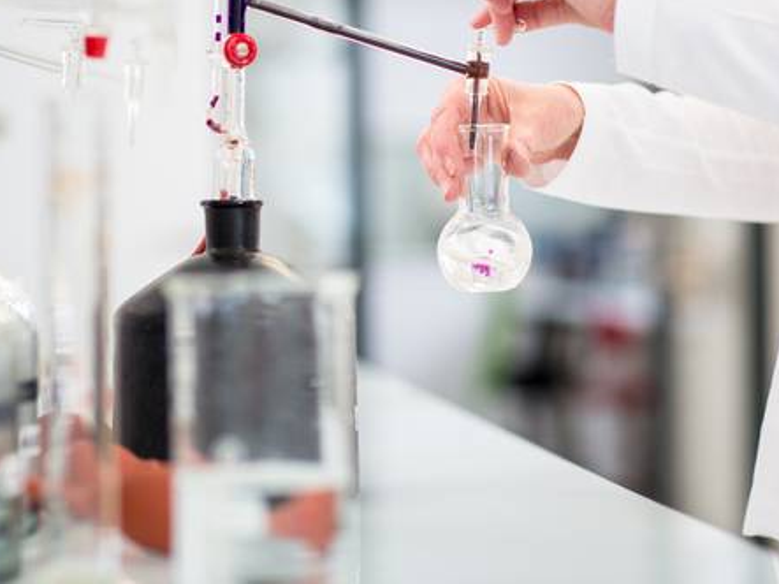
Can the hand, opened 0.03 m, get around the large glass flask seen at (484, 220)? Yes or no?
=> No.
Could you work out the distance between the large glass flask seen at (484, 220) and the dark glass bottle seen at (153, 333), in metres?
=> 0.4
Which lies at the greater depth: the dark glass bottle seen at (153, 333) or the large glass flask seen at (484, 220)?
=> large glass flask
